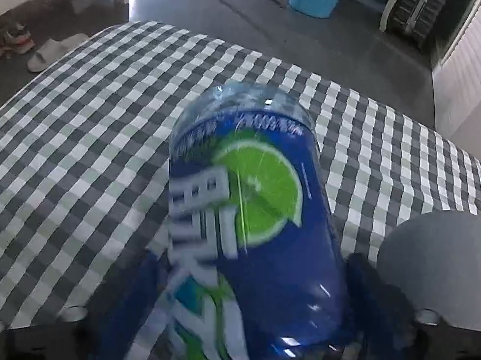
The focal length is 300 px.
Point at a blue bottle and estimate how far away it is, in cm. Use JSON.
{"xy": [255, 289], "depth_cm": 8.4}
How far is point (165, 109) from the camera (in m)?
0.197
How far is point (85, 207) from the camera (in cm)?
14.4
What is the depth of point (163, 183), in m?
0.164
